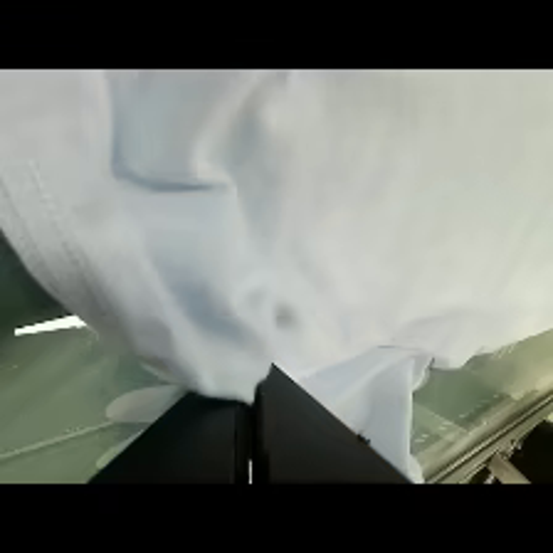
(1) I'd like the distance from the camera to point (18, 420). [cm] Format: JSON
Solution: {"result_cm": 15.8}
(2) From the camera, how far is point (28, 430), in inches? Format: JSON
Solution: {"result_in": 6.4}
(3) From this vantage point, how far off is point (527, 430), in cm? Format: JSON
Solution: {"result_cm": 64.5}
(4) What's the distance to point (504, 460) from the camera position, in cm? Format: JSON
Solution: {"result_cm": 62.2}
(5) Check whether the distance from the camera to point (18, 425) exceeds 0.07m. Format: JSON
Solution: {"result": true}
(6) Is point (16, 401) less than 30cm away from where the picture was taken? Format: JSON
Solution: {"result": true}
